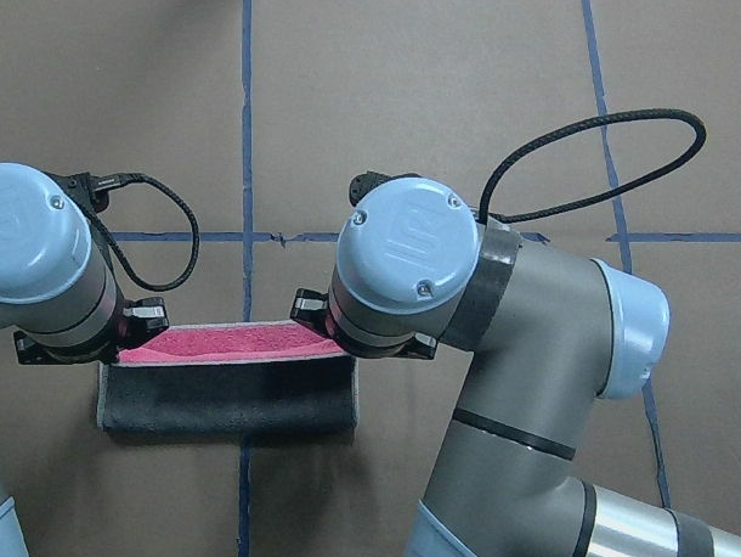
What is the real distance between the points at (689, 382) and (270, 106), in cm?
52.7
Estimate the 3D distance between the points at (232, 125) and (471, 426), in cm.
55.2
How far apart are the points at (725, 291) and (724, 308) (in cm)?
2.4
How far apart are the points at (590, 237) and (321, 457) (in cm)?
37.5
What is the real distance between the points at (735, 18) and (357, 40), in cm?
44.9
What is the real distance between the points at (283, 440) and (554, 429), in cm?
36.8
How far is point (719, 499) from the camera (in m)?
0.800
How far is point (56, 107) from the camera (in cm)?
95.0
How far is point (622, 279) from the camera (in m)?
0.496
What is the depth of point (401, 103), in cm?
96.0
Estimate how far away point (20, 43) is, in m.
0.981
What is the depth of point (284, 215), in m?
0.905
